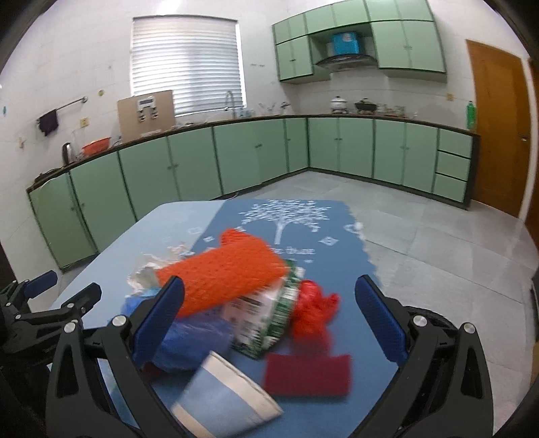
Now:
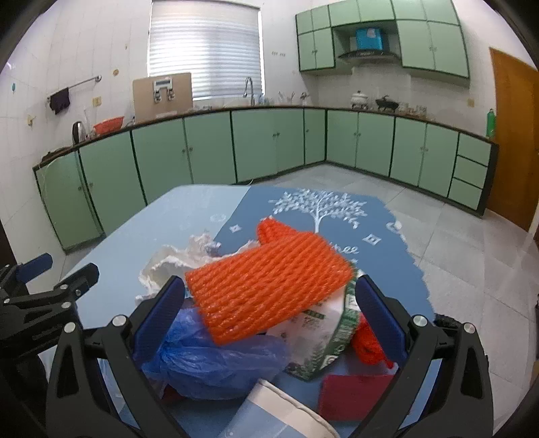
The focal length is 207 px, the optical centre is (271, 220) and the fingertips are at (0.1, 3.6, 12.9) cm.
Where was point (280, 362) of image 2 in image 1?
[225, 338]
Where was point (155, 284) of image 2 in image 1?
[139, 284]
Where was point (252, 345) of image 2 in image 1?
[200, 322]
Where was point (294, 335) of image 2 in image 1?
[240, 319]
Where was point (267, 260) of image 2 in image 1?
[212, 259]
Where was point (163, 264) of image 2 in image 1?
[144, 269]
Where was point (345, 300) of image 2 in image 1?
[280, 291]
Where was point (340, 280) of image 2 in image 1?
[273, 274]
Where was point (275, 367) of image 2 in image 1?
[221, 341]
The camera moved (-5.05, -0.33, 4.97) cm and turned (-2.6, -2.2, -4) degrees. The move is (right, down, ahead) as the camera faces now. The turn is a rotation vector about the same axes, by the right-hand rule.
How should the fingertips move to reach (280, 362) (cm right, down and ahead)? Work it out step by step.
In image 1: (225, 338)
Lens distortion: too large to triangulate
Depth by eye ≈ 12.1 cm
Right of the camera ≈ 0.6 cm
Down from the camera ≈ 10.0 cm
From the fingertips = (right, down, depth) − fingertips = (0.6, 10.0, 12.1) − (0.1, 3.6, 12.9) = (0.5, 6.4, -0.8) cm
Between the fingers? no
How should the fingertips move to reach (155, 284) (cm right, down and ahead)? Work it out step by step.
In image 1: (139, 284)
Lens distortion: too large to triangulate
Depth by eye ≈ 19.7 cm
Right of the camera ≈ -13.0 cm
Down from the camera ≈ 7.1 cm
From the fingertips = (right, down, depth) − fingertips = (-13.0, 7.1, 19.7) − (0.1, 3.6, 12.9) = (-13.1, 3.5, 6.8) cm
Between the fingers? no
